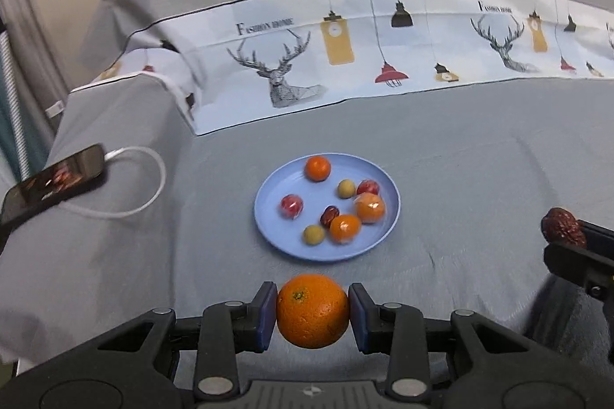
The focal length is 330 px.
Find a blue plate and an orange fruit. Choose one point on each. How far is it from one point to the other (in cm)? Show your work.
Blue plate: pixel (283, 233), depth ≈ 43.2 cm
Orange fruit: pixel (313, 305), depth ≈ 12.9 cm
Gap across the image ≈ 4.1 cm
Depth gap = 43.2 - 12.9 = 30.3 cm
Total distance = √(gap across the image² + depth gap²) = √(4.1² + 30.3²) = 30.6 cm
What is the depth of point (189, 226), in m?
0.462
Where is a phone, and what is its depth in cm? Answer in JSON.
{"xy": [79, 173], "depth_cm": 30.7}
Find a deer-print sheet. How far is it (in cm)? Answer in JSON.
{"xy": [281, 53], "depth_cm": 67.3}
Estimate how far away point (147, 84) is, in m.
0.484
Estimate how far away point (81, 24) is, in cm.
68.0
